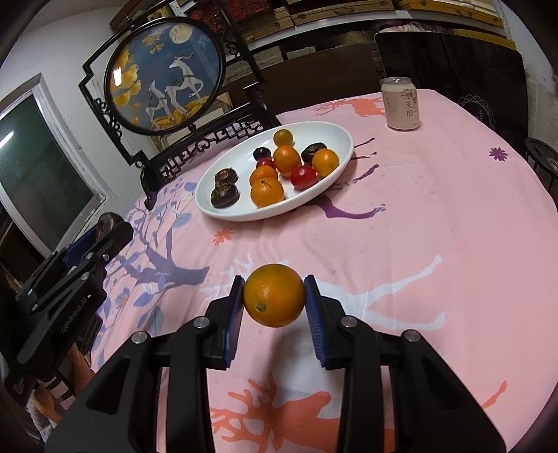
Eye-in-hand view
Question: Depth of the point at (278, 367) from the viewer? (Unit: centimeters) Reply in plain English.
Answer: From where the picture was taken, the point at (278, 367) is about 14.3cm away.

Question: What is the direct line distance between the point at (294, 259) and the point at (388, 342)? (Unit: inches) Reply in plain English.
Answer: A straight line from the point at (294, 259) to the point at (388, 342) would be 5.9in long.

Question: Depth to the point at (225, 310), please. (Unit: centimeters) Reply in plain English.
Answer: From the viewpoint of this photo, the point at (225, 310) is 8.4cm away.

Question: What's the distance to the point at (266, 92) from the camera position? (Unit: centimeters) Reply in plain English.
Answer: In camera coordinates, the point at (266, 92) has a depth of 101.4cm.

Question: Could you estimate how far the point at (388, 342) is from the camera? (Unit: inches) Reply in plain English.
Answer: From where the picture was taken, the point at (388, 342) is about 2.6in away.

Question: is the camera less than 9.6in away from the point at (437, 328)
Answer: Yep.

